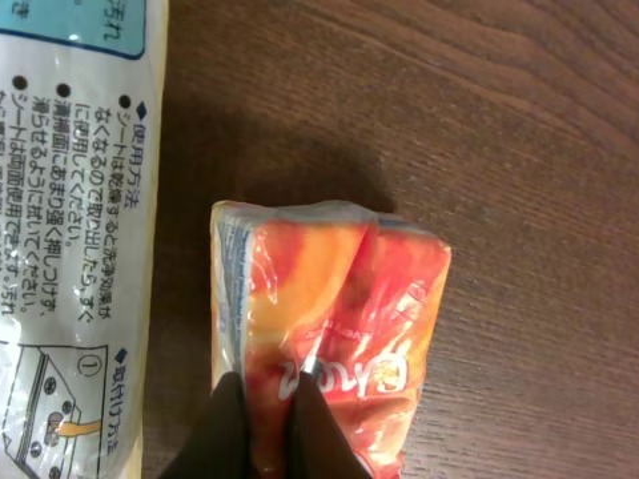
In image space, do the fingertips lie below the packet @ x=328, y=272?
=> yes
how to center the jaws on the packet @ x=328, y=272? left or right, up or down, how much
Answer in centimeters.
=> 1.3 right and 3.1 up
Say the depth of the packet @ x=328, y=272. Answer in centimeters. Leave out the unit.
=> 8.3
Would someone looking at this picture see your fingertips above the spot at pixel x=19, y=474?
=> yes
